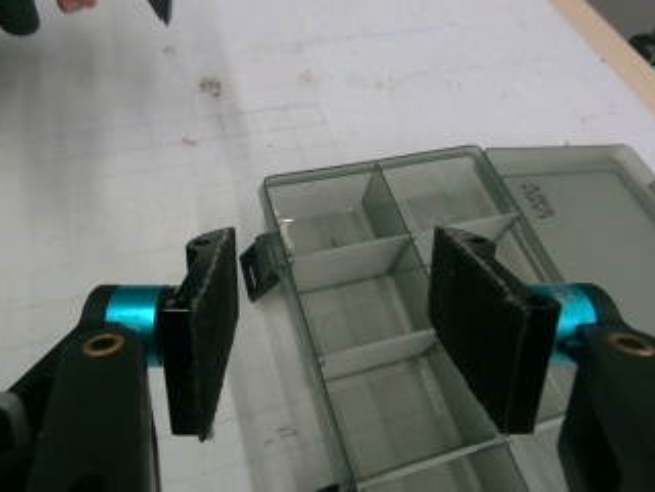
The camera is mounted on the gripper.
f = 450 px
**Question:** camera to the latch at (265, 265) distance pls
**Answer:** 218mm.

**Question:** Please report the distance between the lens and the box at (387, 206).
**Answer:** 245mm.

**Question:** How far off is the point at (451, 314) from whoever took this picture?
**Answer:** 97mm.

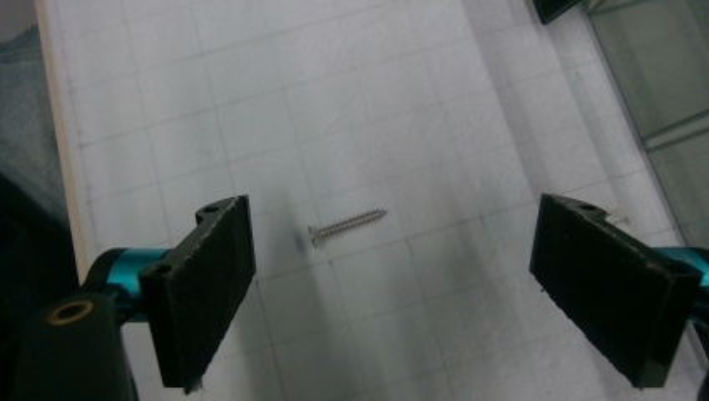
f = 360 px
**Question:** camera to the screw at (348, 226) distance pls
**Answer:** 114mm.

**Question:** Please report the distance between the lens and the point at (285, 351).
**Answer:** 109mm.

**Question:** How far off is the counter at (377, 101) from whoever took this picture?
**Answer:** 120mm.

